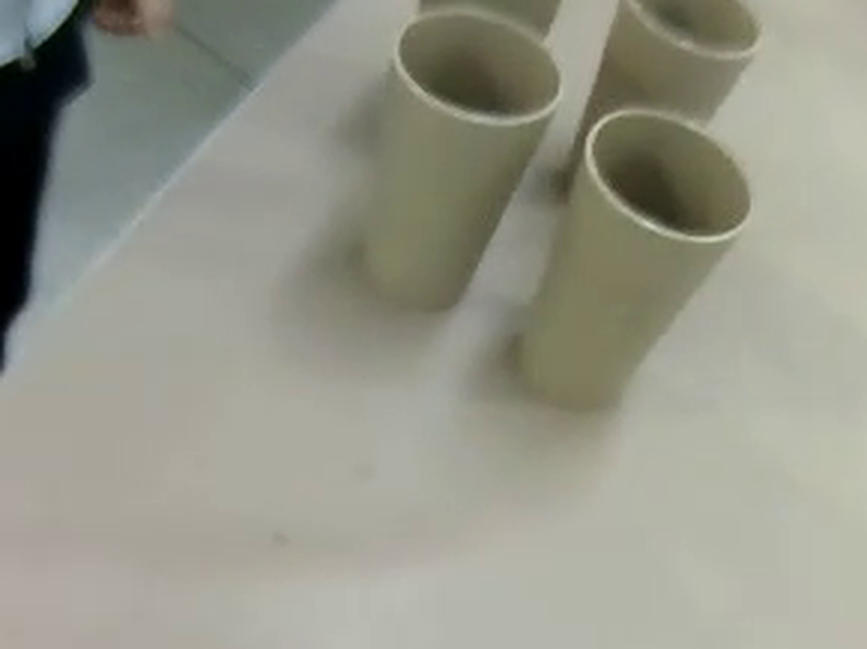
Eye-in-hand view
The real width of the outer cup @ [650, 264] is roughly 7.1 cm.
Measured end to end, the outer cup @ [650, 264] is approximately 16.7 cm.
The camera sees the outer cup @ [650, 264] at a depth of 49.0 cm.
